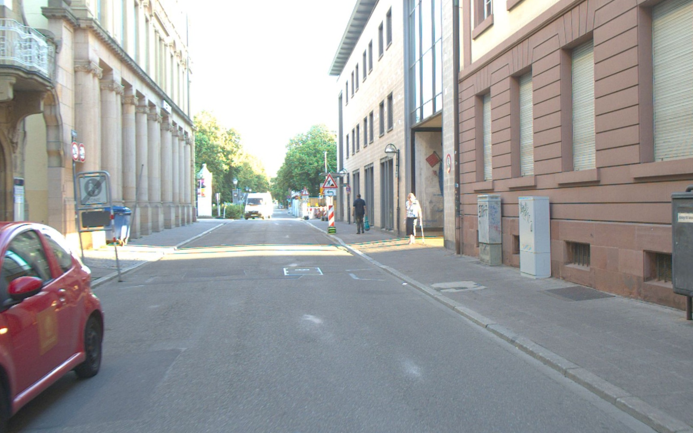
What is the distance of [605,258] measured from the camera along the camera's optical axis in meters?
10.8

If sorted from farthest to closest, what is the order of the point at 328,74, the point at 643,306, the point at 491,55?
the point at 328,74
the point at 491,55
the point at 643,306

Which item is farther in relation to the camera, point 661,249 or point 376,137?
point 376,137

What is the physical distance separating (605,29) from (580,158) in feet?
7.79

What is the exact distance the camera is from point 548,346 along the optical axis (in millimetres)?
7285

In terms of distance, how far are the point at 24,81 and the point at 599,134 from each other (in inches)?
467

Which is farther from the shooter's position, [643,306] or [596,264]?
[596,264]

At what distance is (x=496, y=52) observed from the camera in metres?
15.8

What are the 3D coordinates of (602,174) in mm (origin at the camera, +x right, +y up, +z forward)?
(4099, 642, 10970)

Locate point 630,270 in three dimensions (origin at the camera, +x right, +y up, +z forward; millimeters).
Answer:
(4182, -763, 10083)

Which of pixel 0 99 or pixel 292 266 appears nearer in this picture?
pixel 0 99

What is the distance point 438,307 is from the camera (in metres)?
10.4

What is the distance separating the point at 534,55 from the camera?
13.7 m

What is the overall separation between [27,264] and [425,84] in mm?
20684

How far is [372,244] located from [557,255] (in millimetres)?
12944

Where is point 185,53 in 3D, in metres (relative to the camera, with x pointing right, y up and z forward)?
(-11.75, 11.35, 50.56)

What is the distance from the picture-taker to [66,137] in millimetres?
22341

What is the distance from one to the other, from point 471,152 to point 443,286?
6.39 m

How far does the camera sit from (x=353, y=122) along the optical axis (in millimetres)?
44581

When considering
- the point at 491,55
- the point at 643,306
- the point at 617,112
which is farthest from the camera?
the point at 491,55

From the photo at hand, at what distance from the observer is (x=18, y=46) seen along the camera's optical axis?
48.5ft

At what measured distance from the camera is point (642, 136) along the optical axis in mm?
9783

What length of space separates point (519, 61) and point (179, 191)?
3602 cm
